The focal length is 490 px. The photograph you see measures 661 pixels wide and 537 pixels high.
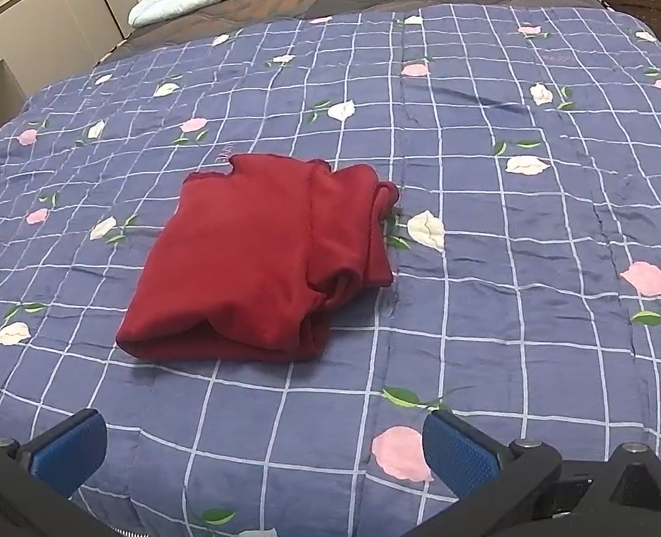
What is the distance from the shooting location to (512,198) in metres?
0.513

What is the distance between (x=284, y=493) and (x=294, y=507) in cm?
1.4

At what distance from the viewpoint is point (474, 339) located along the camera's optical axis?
0.402 m

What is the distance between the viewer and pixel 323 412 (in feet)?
1.265

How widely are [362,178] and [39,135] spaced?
811 mm

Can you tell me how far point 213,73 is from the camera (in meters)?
0.905

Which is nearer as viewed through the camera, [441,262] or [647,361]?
[647,361]

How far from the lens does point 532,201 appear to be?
0.504 metres

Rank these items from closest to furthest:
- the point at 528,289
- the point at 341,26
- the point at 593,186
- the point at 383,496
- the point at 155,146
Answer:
the point at 383,496, the point at 528,289, the point at 593,186, the point at 155,146, the point at 341,26

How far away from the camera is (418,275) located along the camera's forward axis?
472 millimetres

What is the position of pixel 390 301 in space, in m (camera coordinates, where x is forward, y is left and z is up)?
(0.455, -0.056, -0.030)

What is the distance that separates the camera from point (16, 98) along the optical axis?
5.009 feet

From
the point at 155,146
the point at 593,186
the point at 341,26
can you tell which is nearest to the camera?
the point at 593,186

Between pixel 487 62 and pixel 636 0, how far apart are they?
1482 millimetres

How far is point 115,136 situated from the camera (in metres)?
0.836

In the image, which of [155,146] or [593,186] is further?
[155,146]

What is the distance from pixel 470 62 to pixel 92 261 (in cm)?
64.8

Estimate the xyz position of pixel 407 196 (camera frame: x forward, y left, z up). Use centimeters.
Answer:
(54.8, -8.8, 8.1)

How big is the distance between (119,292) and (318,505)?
0.348 meters

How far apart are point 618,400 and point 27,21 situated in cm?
212.2

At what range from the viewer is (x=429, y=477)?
334mm

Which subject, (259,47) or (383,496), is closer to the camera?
(383,496)

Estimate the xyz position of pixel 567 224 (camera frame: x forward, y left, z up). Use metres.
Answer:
(0.476, -0.252, 0.049)
